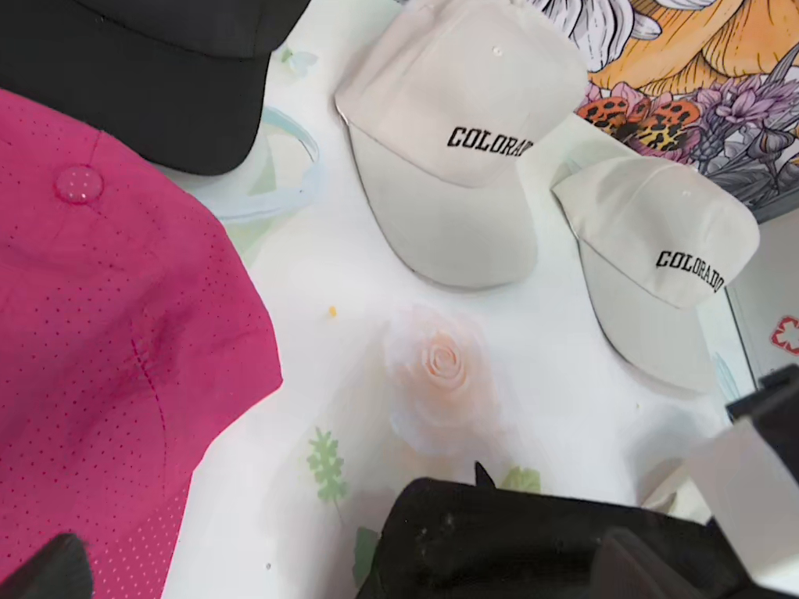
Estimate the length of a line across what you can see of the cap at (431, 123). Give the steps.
Actual size ≈ 14.5 cm
Edges: (336, 96), (525, 151)
Apparent size = sqrt((525 - 336)^2 + (151 - 96)^2) = 197 px
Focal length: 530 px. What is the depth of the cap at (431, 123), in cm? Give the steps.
Depth = focal length * actual size / apparent size = 530 * 14.5 / 197 = 39.0 cm
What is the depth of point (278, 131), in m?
0.356
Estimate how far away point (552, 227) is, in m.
0.482
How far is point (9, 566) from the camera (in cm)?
16.6
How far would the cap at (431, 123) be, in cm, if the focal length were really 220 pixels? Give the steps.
Depth = focal length * actual size / apparent size = 220 * 14.5 / 197 = 16.2 cm
